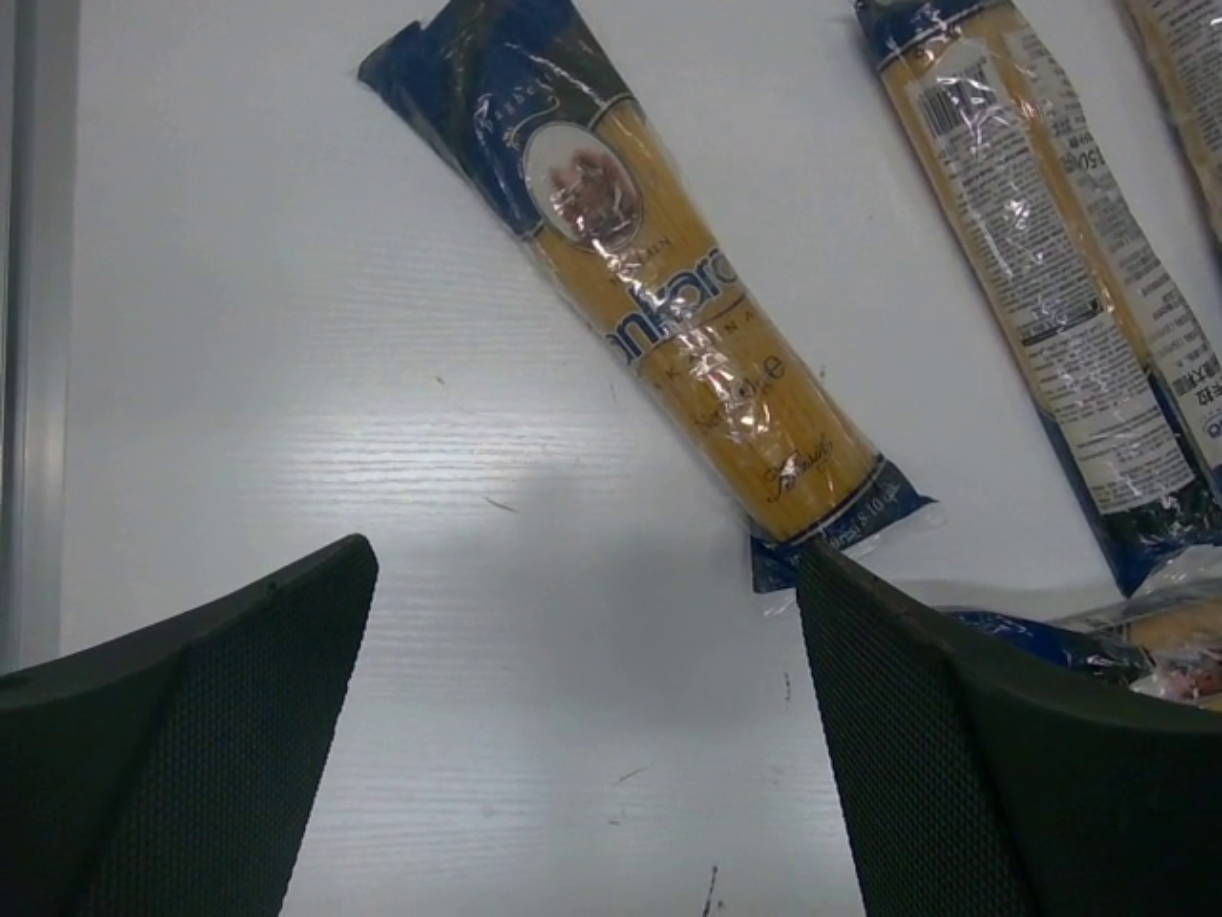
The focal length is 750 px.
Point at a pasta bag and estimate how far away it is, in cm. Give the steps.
Location: (1117, 362)
Edge pixels: (991, 304), (1141, 233)
Apparent size = √((1141 − 991)² + (304 − 233)²) = 166 px
Actual size ≈ 6.7 cm
Distance from the camera = focal length × actual size / apparent size = 750 × 6.7 / 166 = 30.3 cm
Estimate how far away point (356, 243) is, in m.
0.313
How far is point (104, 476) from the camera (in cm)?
30.1
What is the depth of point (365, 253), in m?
0.313
